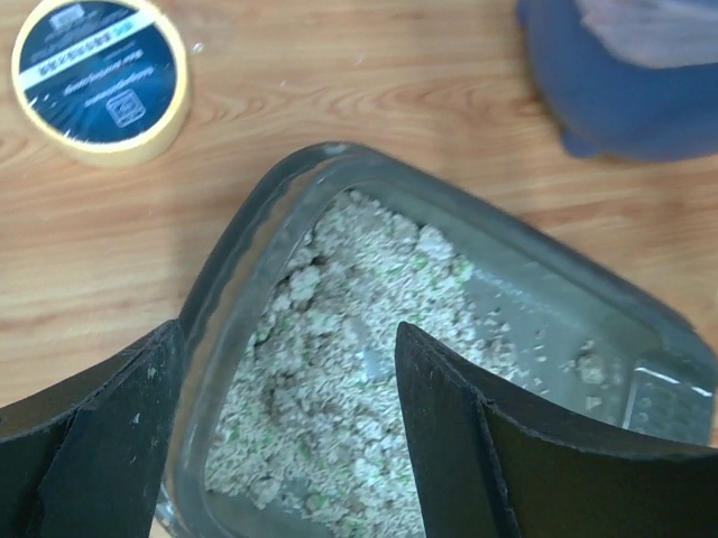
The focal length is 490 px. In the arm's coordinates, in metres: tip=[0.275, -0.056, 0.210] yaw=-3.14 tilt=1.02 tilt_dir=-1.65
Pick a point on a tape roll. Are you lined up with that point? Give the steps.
Tape roll: at (98, 58)
Going straight down, the gripper lands at: (252, 330)
Gap right in the image ≈ -0.102 m
Gap up in the image ≈ 0.167 m
Image right, in the arm's axes = (cos(yaw), sin(yaw)) = (cos(-3.14), sin(-3.14)) = (-1.000, -0.002)
Image up, in the arm's axes = (-sin(yaw), cos(yaw)) = (0.002, -1.000)
Move = gap right × image right + gap up × image up = -0.102 × (-1.000, -0.002) + 0.167 × (0.002, -1.000) = (0.102, -0.167) m
New position = tip + move = (0.275, -0.056) + (0.102, -0.167) = (0.377, -0.223) m
Distance to move = √(0.102² + (-0.167)²) = 0.196 m
Lined up (within 0.02 m)? 0.196 ≥ 0.02, so no
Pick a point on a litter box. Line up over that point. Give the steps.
Litter box: at (567, 305)
Going straight down, the gripper lands at: (252, 330)
Gap right in the image ≈ 0.244 m
Gap up in the image ≈ 0.023 m
Image right, in the arm's axes = (cos(yaw), sin(yaw)) = (cos(-3.14), sin(-3.14)) = (-1.000, -0.002)
Image up, in the arm's axes = (-sin(yaw), cos(yaw)) = (0.002, -1.000)
Move = gap right × image right + gap up × image up = 0.244 × (-1.000, -0.002) + 0.023 × (0.002, -1.000) = (-0.244, -0.023) m
New position = tip + move = (0.275, -0.056) + (-0.244, -0.023) = (0.031, -0.079) m
Distance to move = √((-0.244)² + (-0.023)²) = 0.245 m
Lined up to begin with (within 0.02 m)? 0.245 ≥ 0.02, so no
